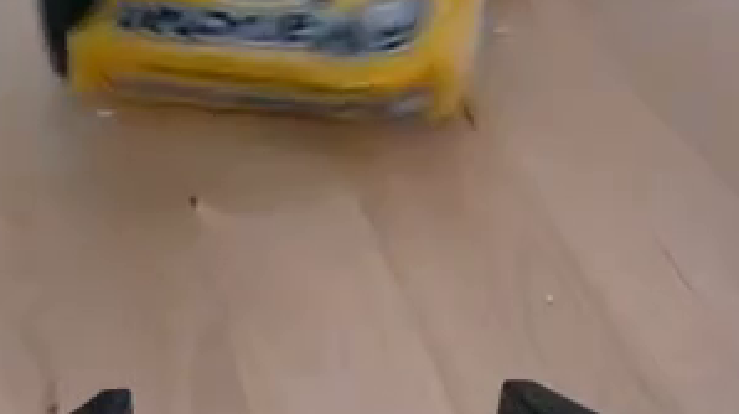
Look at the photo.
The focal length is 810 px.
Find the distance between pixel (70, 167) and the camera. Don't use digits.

Twenty-five centimetres

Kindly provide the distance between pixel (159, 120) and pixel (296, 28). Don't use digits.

Five centimetres

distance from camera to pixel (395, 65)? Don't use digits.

Twenty-five centimetres

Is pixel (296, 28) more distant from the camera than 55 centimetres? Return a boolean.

False

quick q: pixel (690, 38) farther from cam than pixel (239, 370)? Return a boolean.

True

